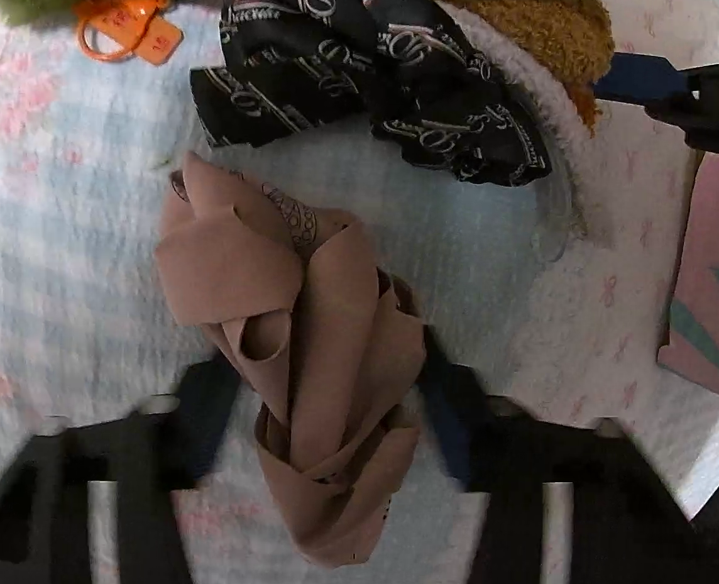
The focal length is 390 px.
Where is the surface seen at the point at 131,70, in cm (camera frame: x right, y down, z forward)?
(-6.5, -6.2, 8.3)

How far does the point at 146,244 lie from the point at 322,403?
66mm

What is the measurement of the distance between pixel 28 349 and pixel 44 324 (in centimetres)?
1.3

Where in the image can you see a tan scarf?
[313, 353]

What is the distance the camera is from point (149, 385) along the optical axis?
0.107 m

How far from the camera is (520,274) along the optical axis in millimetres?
140

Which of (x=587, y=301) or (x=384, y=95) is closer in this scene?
(x=384, y=95)

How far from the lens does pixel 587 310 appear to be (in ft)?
0.530

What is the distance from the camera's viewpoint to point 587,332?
0.165 meters

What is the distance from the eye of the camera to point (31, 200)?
8.3 cm

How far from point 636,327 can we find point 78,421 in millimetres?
267

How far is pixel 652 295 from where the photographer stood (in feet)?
0.597

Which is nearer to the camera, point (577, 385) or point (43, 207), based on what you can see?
point (43, 207)

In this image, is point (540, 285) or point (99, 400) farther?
point (540, 285)

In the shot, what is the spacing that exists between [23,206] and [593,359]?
0.810 ft

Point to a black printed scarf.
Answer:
[357,70]

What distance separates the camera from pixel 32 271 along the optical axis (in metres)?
0.088

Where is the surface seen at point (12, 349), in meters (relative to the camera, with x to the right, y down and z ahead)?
(-0.115, 0.025, 0.091)

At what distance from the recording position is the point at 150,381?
4.19 inches
